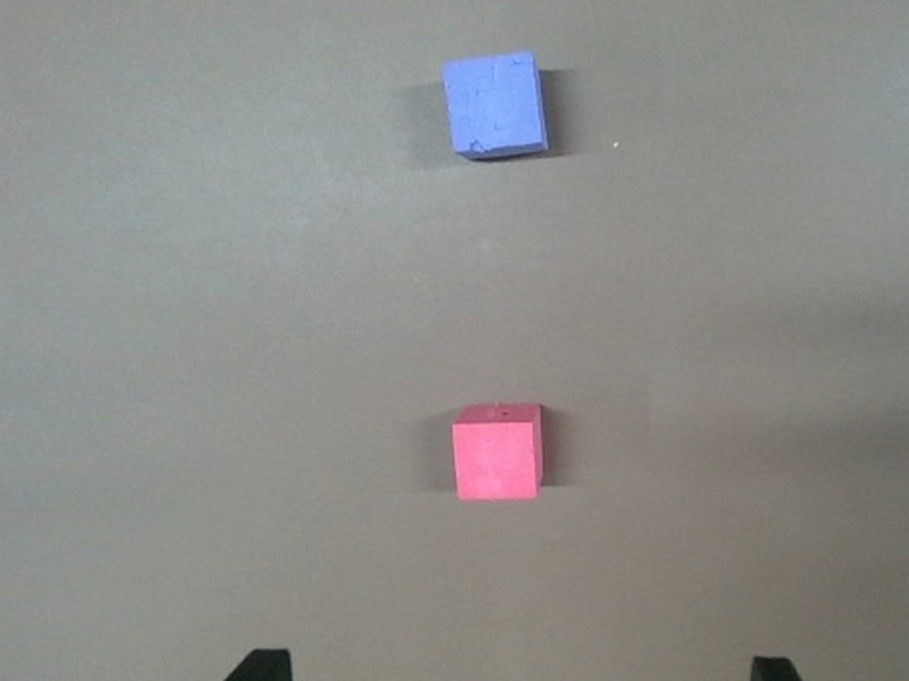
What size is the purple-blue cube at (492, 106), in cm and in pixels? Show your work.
True span ≈ 6.4 cm
Edge pixels: (448, 113), (543, 100)
Span in pixels = √((543 − 448)² + (113 − 100)²) = 96 px
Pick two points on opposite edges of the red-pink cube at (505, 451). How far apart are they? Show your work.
True span ≈ 6.7 cm
Edge pixels: (453, 451), (543, 451)
Span in pixels = 543 − 453 = 90 px
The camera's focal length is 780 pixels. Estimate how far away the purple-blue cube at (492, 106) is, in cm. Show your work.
Depth = focal length × true span ÷ span in pixels = 780 × 6.4 ÷ 96 = 52.0 cm
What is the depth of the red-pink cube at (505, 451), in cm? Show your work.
Depth = focal length × true span ÷ span in pixels = 780 × 6.7 ÷ 90 = 58.1 cm
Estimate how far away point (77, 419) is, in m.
0.642
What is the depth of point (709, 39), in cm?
55.9
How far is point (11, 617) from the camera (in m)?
0.687
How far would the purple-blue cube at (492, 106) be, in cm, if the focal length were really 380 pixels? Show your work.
Depth = focal length × true span ÷ span in pixels = 380 × 6.4 ÷ 96 = 25.3 cm
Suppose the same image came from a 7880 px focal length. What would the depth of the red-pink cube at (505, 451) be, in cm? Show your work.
Depth = focal length × true span ÷ span in pixels = 7880 × 6.7 ÷ 90 = 586.6 cm
